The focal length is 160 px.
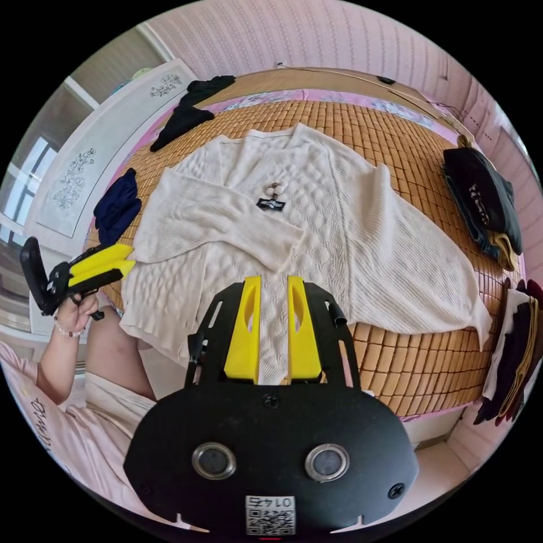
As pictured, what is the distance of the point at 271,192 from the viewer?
26.0 cm

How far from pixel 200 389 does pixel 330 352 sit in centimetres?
5.6

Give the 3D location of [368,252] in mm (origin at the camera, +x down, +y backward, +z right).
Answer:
(-35, -198, 134)

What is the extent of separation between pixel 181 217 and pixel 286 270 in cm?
24.9

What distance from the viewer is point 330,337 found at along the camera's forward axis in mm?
71

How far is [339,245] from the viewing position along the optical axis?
210 mm

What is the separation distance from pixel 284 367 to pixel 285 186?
0.956ft

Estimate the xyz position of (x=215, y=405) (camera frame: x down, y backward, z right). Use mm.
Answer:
(43, -42, -20)

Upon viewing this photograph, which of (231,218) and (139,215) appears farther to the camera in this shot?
(139,215)

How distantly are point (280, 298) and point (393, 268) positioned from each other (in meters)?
0.171

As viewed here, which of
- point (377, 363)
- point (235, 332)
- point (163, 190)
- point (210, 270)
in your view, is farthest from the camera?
point (163, 190)

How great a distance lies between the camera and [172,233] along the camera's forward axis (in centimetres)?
28.2

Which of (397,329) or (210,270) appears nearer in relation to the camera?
(397,329)

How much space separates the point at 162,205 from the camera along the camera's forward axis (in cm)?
31.5

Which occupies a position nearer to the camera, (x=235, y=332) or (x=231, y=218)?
(x=235, y=332)

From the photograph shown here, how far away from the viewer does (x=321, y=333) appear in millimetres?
74

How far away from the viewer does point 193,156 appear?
340 mm

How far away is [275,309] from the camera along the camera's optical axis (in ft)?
0.698

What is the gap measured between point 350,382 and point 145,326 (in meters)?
0.373

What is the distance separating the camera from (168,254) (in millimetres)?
272

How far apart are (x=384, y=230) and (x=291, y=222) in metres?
0.145

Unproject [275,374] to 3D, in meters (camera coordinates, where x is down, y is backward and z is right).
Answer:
(0.133, -0.194, 0.003)

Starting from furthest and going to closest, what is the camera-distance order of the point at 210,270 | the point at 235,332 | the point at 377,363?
the point at 210,270, the point at 377,363, the point at 235,332
